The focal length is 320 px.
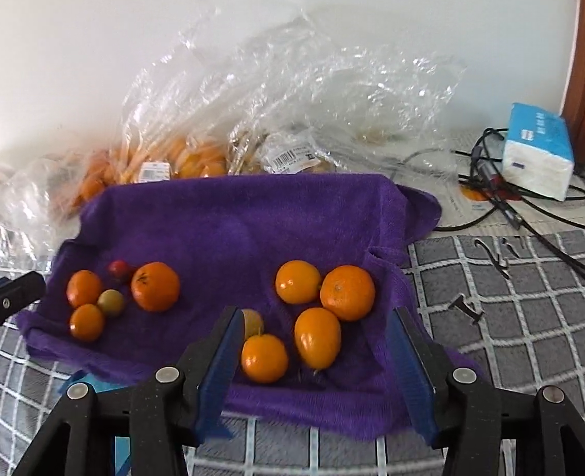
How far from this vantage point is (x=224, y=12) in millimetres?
318

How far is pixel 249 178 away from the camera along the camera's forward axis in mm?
314

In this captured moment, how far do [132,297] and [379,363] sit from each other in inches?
8.80

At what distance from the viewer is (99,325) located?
0.237 meters

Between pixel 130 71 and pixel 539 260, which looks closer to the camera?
pixel 539 260

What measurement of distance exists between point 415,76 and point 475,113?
198 millimetres

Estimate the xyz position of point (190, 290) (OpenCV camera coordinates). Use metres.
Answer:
(-0.089, 0.046, 0.266)

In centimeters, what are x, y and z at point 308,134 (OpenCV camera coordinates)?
(1.7, -11.1, 32.8)

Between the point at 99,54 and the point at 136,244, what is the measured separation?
29.8 cm

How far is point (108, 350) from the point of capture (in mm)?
232

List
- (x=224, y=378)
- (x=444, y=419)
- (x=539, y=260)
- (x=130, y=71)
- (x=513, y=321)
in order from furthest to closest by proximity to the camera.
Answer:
(x=130, y=71) → (x=539, y=260) → (x=513, y=321) → (x=224, y=378) → (x=444, y=419)

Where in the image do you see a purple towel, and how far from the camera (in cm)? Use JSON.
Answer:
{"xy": [233, 227], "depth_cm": 31.2}

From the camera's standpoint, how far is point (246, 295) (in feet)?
0.836

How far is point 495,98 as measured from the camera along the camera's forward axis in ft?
1.206

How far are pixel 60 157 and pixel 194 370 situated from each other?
47.3 cm

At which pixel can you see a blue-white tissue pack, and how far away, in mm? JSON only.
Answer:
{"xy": [539, 155], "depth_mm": 262}

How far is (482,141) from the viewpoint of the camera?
350 mm

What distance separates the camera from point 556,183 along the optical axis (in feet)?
0.865

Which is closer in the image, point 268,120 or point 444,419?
point 444,419
